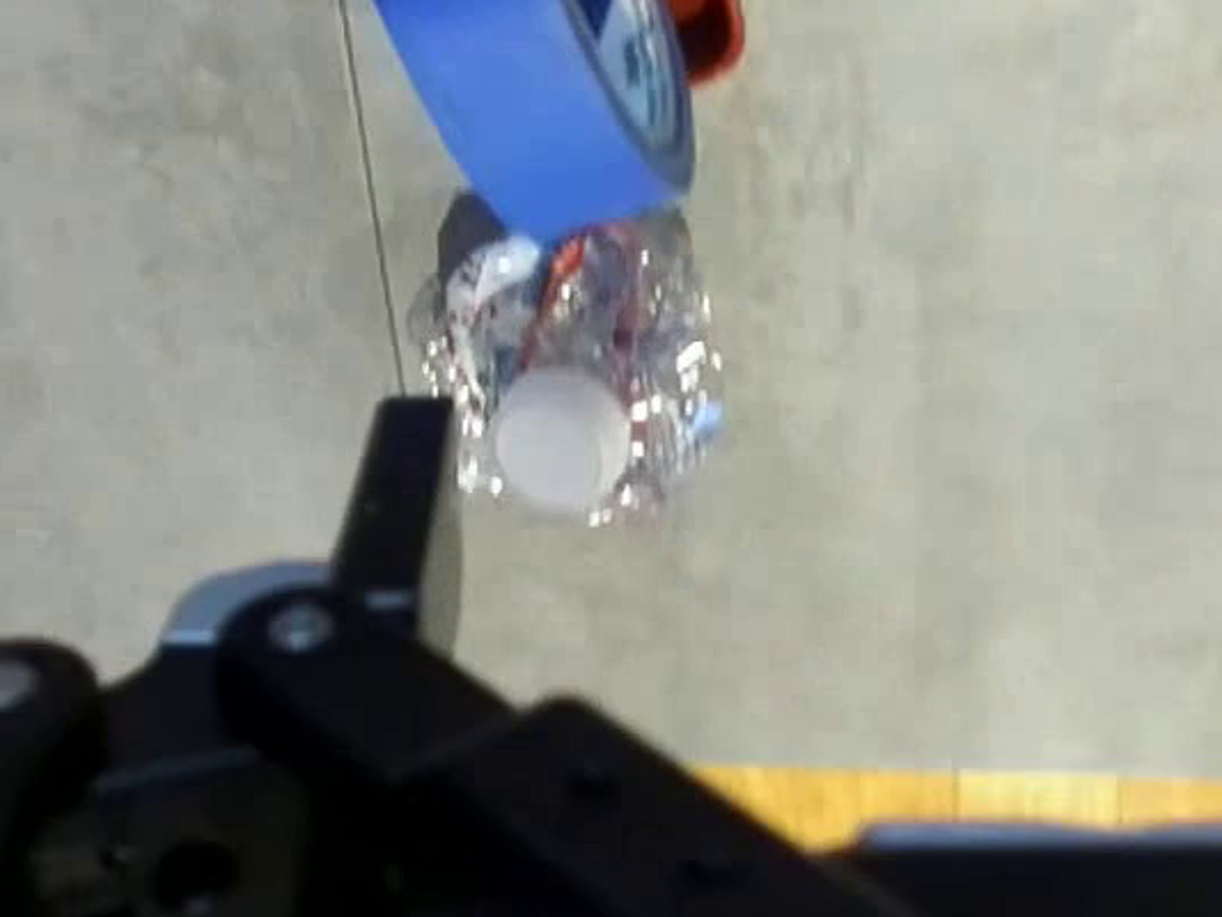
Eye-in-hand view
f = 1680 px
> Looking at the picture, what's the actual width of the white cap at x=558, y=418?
Approximately 2.8 centimetres
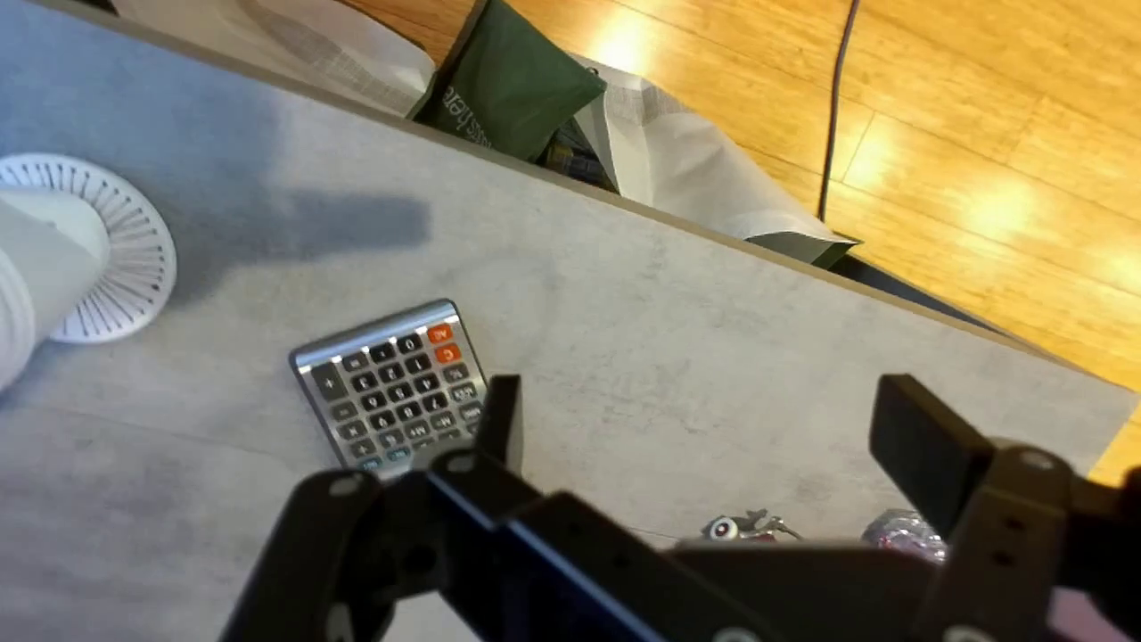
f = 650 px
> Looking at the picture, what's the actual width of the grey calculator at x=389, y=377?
Approximately 10.0 centimetres
